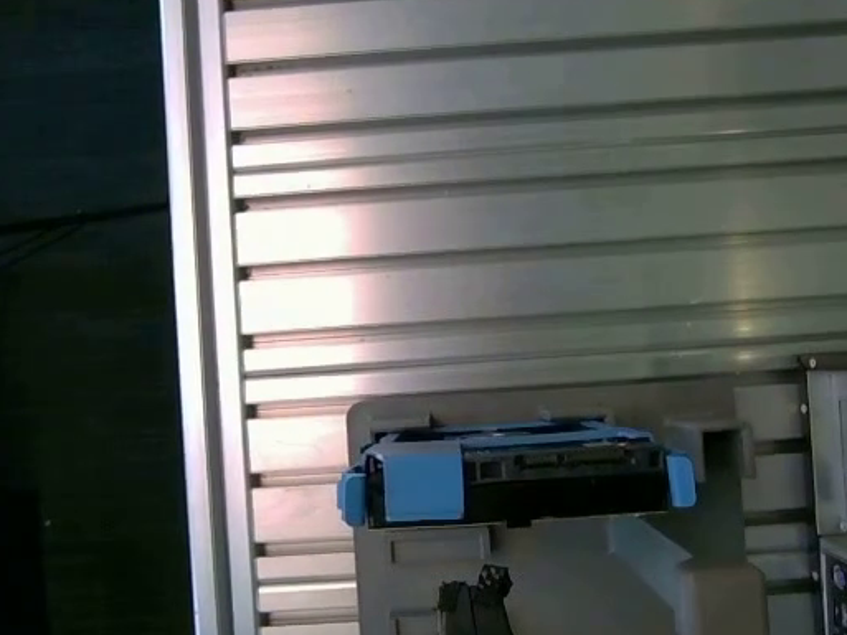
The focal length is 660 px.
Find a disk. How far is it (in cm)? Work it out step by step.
Location: (514, 472)
Edges: (337, 486), (690, 462)
Span in pixels = √((690 - 337)² + (486 - 462)²) = 354 px
Actual span ≈ 11.3 cm
Depth = focal length × actual span / span in pixels = 660 × 11.3 / 354 = 21.1 cm
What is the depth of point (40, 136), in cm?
123.3
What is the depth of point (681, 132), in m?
0.373
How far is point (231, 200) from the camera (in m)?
0.379
